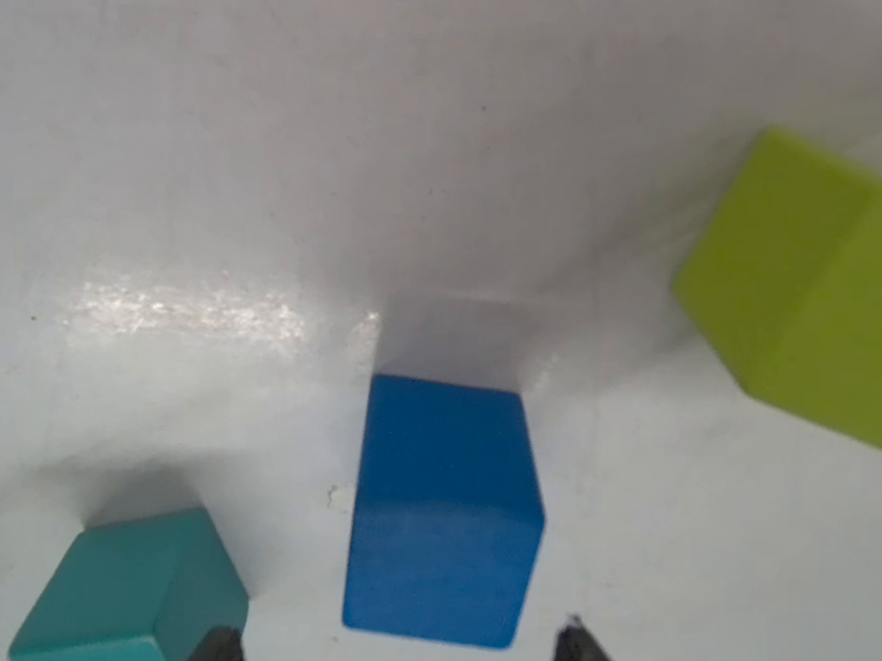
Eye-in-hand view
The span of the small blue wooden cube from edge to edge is 2.9 centimetres.
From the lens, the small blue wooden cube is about 10.0 centimetres away.
